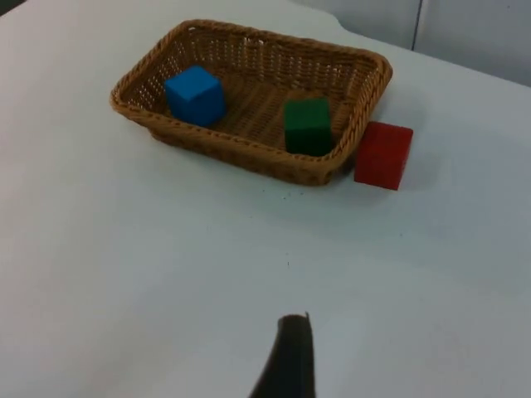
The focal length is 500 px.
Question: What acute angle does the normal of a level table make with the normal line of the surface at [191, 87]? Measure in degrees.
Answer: 1°

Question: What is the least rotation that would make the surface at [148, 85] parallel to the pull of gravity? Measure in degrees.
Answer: 12°

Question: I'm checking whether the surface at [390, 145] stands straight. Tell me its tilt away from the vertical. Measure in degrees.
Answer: 89°

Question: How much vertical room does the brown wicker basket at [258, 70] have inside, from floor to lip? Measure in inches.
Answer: 2 in

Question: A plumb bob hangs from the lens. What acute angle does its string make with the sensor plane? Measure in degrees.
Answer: 50°

